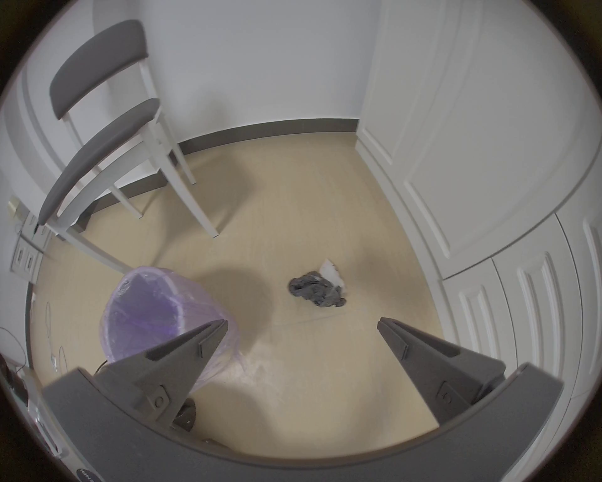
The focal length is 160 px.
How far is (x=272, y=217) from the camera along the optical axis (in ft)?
1.932

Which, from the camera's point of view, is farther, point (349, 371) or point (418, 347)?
point (349, 371)

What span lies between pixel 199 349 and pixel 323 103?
110.3 centimetres

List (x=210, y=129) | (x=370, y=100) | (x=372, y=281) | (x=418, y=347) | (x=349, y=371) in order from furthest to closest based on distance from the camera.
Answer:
(x=210, y=129), (x=370, y=100), (x=372, y=281), (x=349, y=371), (x=418, y=347)

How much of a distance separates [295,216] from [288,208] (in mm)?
45

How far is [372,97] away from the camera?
51.7 centimetres

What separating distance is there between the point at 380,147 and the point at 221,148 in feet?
2.837

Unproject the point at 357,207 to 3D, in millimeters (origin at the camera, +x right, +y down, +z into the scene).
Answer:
(227, -135, 619)

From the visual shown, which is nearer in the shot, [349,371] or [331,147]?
[349,371]

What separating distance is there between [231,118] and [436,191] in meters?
1.021

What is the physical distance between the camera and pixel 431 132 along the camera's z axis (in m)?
0.329

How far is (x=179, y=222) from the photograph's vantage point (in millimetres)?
579

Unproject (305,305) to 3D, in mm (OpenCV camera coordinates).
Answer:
(15, 182, 447)

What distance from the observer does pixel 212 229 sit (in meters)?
0.514

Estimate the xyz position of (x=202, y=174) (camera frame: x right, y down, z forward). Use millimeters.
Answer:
(-500, -341, 719)

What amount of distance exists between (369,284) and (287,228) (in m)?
0.328

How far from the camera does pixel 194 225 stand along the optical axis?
1.878ft

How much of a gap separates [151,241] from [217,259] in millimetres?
353

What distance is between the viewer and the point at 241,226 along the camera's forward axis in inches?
22.44

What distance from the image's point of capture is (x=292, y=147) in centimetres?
82.2

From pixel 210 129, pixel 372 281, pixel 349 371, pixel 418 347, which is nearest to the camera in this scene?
pixel 418 347

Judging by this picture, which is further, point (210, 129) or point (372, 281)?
point (210, 129)

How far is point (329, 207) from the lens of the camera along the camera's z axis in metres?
0.615
